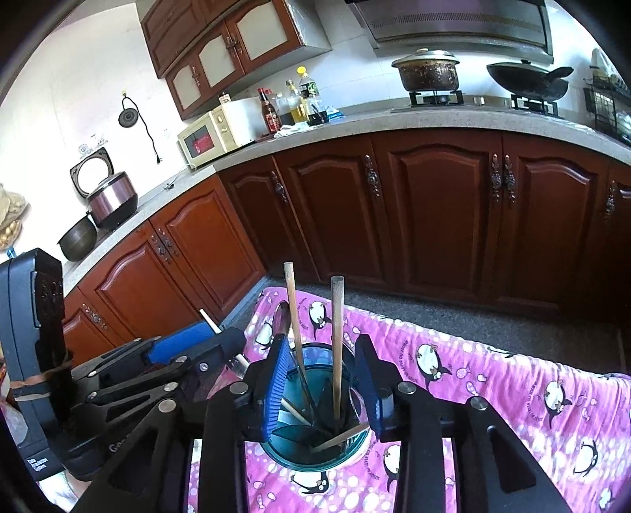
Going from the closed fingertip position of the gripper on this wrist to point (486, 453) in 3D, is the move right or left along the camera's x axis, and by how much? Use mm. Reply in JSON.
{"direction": "right", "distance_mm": 46}

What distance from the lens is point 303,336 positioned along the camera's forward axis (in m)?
0.392

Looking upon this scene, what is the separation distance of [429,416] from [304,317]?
0.350m

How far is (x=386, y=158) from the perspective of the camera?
66.5 centimetres

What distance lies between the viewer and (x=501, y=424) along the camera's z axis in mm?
52

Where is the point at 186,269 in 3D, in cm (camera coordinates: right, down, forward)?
(-61.8, -5.1, 102.8)

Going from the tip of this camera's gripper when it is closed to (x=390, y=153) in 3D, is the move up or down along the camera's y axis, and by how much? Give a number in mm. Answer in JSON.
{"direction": "up", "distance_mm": 424}

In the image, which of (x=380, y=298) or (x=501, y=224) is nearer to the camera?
(x=501, y=224)

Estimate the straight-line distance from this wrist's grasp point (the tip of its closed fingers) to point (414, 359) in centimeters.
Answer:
21.6

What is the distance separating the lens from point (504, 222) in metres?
0.582

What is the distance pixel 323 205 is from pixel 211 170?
61.5 centimetres

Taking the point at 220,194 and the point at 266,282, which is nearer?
the point at 220,194

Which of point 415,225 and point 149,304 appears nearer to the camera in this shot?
point 415,225

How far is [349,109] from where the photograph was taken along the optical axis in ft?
3.340

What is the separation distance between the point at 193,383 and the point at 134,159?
1.643m

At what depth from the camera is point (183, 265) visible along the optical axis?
1.012 meters

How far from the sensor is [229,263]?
1244 mm

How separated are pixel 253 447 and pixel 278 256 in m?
1.092

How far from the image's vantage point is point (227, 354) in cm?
14.0

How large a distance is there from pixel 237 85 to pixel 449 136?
122.1 centimetres

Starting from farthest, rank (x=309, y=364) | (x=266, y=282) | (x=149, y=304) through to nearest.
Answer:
(x=266, y=282), (x=149, y=304), (x=309, y=364)

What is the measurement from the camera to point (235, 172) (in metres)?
1.015

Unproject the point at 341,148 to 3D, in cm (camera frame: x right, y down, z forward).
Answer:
(7.6, -43.1, 71.4)

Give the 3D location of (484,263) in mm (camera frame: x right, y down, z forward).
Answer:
(589, -62, 718)

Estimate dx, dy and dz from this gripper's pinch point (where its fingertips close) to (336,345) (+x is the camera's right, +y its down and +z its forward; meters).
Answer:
(0.012, 0.012, 0.048)

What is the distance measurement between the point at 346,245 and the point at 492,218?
59.3 centimetres

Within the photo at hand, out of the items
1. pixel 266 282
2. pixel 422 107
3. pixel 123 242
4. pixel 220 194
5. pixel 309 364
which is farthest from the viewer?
pixel 266 282
